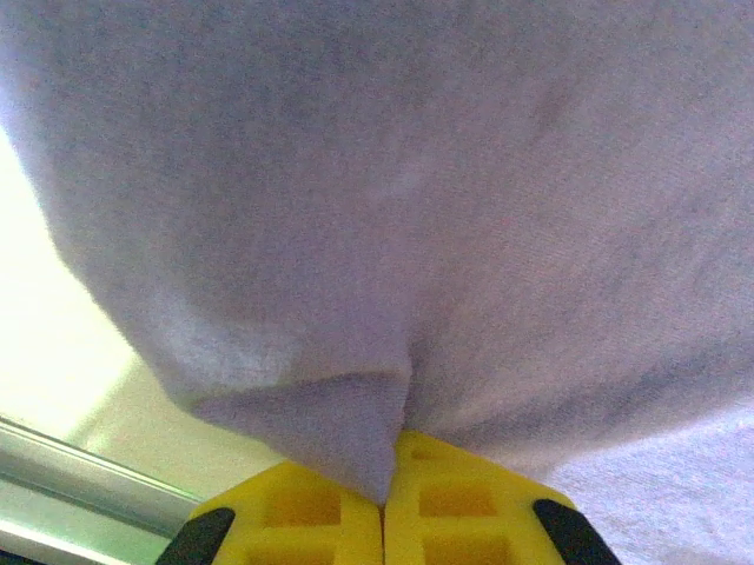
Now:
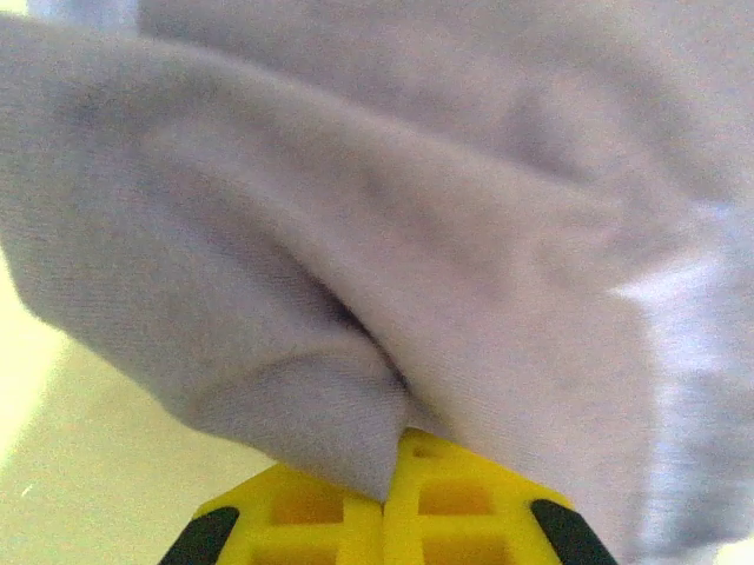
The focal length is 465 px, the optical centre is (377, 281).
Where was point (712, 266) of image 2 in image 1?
out of view
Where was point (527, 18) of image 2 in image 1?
out of view
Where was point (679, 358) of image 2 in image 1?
out of view
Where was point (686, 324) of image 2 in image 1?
out of view
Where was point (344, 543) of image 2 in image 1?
on the gripper
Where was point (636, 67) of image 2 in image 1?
out of view
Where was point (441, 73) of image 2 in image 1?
out of view
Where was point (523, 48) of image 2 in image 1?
out of view
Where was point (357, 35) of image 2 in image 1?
out of view
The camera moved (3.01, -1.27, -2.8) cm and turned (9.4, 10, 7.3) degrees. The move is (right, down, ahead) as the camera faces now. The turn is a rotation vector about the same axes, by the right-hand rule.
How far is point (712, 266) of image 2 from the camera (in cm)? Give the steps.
Match in image 1: out of view, so can't triangulate
Estimated depth ≈ 11.4 cm
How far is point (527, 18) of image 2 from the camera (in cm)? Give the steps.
Match in image 1: out of view, so can't triangulate
Estimated depth ≈ 9.8 cm
